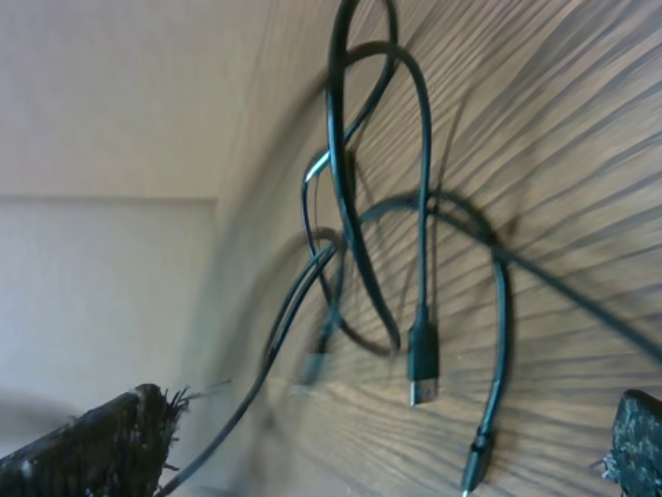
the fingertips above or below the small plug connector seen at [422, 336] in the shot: below
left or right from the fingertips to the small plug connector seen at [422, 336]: right
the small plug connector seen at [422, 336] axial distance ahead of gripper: 0.112 m
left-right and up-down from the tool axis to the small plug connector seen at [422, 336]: right by 0.011 m / down by 0.062 m
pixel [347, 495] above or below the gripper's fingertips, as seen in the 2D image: below
